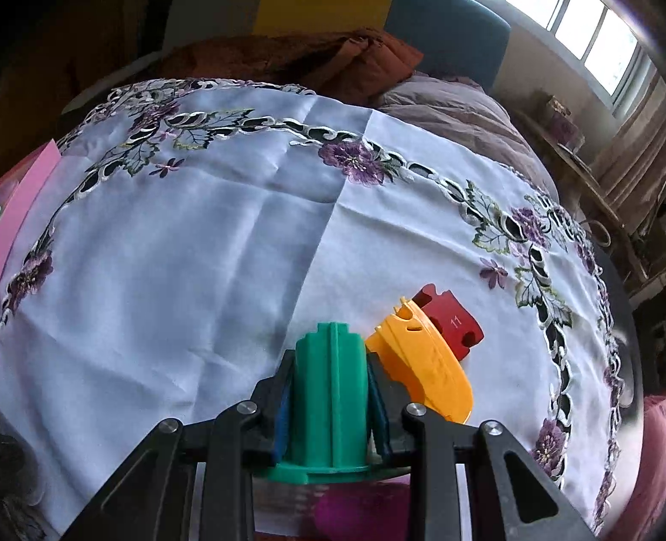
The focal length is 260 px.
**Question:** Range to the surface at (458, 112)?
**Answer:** 357 millimeters.

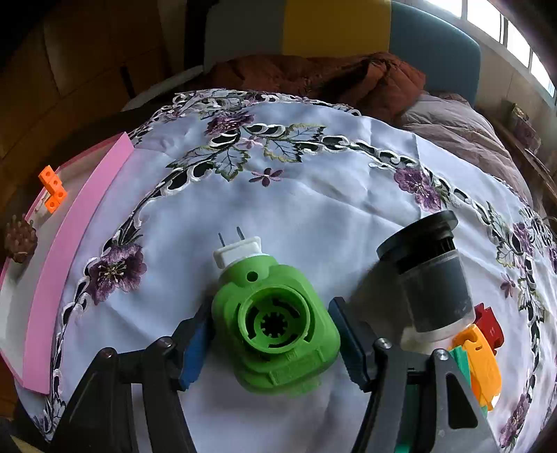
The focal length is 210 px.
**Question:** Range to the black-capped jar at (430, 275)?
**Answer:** 84 millimeters.

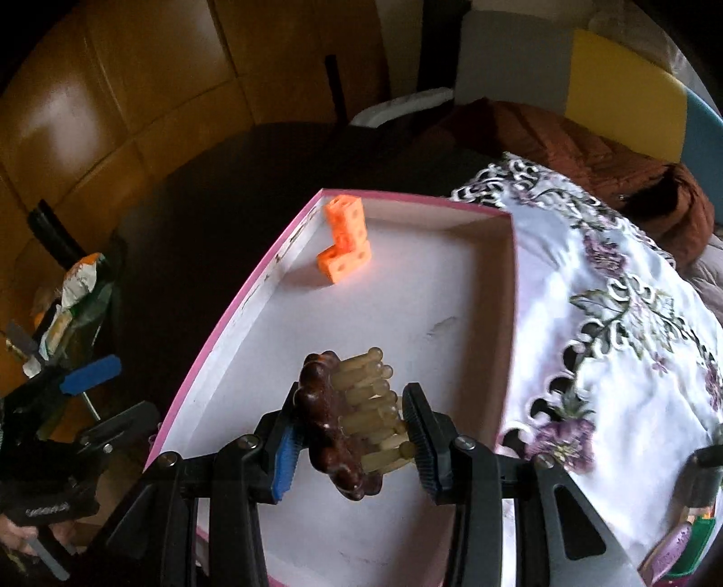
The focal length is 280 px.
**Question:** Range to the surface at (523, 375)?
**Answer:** 157 millimeters.

